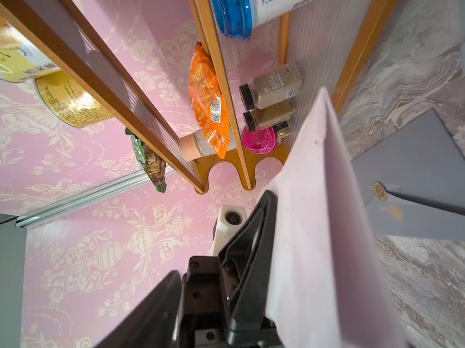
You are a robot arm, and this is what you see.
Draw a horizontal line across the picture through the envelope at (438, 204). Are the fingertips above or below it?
Below
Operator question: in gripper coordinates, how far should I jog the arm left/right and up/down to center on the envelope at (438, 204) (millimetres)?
Right by 179 millimeters and down by 24 millimeters
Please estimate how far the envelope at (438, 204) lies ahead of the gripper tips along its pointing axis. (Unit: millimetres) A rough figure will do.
94 millimeters
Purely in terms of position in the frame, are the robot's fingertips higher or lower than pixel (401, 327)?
Higher
